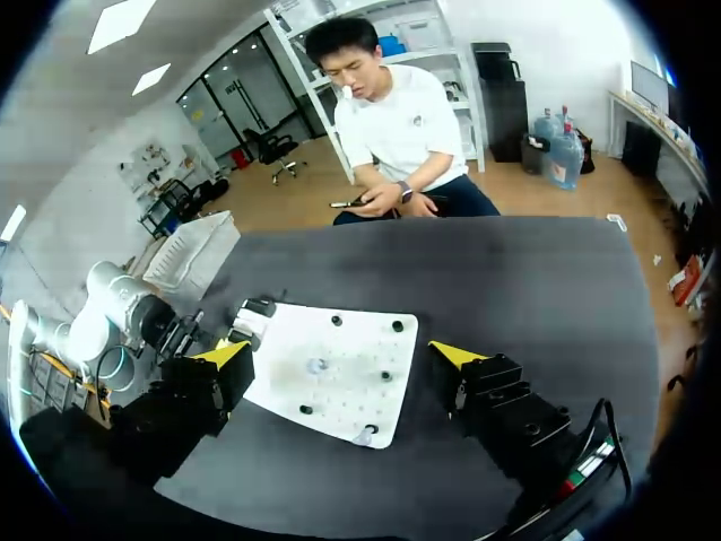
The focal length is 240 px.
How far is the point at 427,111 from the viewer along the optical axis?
0.632 meters

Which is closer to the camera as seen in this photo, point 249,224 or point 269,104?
point 249,224

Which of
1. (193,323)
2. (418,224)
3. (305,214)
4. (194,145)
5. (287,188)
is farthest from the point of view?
(194,145)

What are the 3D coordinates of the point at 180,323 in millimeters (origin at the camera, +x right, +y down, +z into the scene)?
(-273, 84, 283)

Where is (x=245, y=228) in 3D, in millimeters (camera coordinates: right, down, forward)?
(-1234, -449, 2351)

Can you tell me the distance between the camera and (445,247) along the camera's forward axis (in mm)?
334

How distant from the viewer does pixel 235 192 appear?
10.979 ft

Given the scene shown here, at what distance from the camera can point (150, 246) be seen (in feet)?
9.446

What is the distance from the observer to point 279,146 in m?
2.419

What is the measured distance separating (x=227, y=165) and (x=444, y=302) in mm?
5661

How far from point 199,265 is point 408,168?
2.518 feet

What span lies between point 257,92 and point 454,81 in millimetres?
3364

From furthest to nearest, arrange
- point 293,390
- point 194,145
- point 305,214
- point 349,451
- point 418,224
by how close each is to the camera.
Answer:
point 194,145, point 305,214, point 418,224, point 293,390, point 349,451

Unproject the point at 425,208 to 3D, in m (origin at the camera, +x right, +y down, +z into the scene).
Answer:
(0.199, -0.187, 0.693)

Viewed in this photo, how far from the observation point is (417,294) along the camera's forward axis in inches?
11.89

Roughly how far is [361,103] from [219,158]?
507.6 cm

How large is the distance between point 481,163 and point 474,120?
1.191ft

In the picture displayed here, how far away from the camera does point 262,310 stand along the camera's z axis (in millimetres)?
340

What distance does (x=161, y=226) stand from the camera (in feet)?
9.001

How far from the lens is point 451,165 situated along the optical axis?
28.42 inches

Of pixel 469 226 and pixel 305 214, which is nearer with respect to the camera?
pixel 469 226

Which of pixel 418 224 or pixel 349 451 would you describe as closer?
pixel 349 451

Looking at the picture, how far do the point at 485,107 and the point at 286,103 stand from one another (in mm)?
3219
